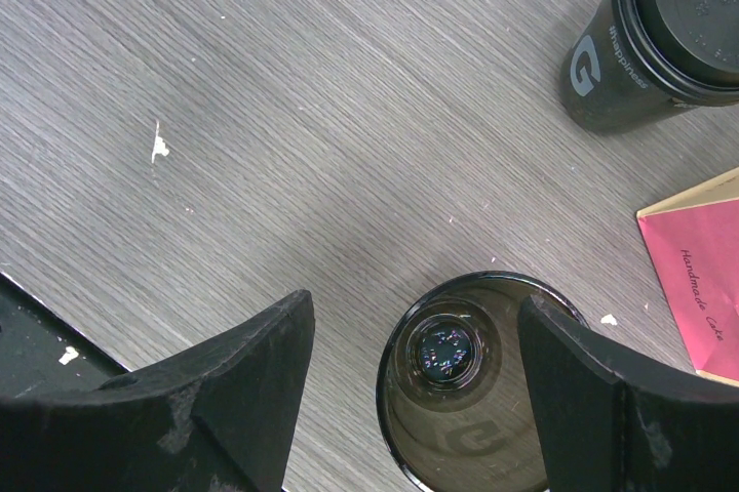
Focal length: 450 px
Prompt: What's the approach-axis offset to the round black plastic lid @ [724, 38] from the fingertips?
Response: About 10.4 cm.

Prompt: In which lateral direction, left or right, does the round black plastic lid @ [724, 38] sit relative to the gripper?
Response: Right.

